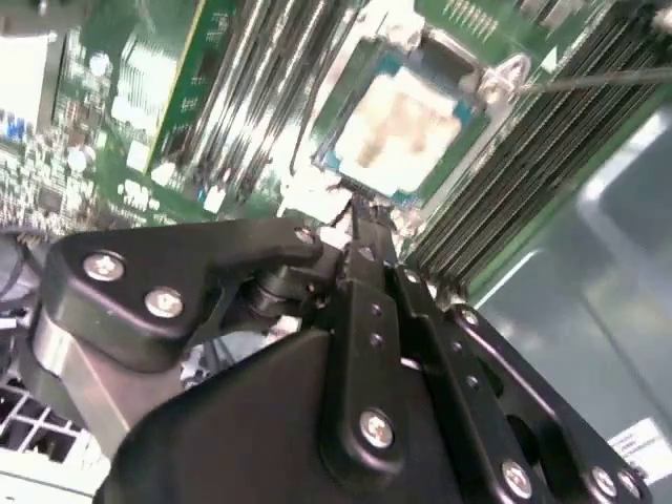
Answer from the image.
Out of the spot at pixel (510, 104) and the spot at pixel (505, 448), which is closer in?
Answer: The spot at pixel (505, 448)
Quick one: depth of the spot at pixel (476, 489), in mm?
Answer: ~65 millimetres
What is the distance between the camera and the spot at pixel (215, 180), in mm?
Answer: ~190 millimetres
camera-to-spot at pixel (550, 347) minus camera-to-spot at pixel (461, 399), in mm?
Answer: ~99 millimetres
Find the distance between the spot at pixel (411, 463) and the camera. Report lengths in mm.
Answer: ~68 millimetres
